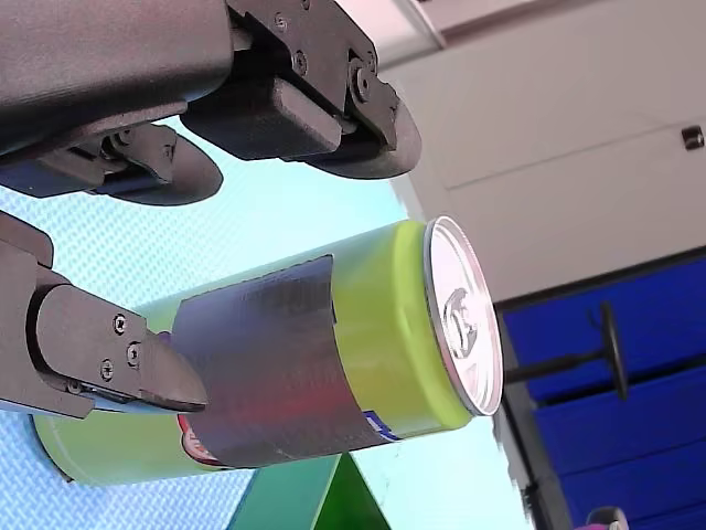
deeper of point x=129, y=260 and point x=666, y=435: point x=666, y=435
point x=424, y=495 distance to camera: 51.3 cm
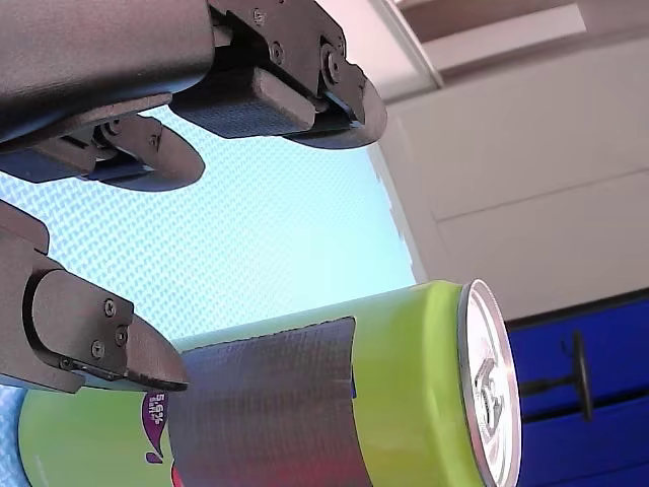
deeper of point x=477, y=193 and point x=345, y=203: point x=477, y=193
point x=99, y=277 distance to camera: 25.4 cm
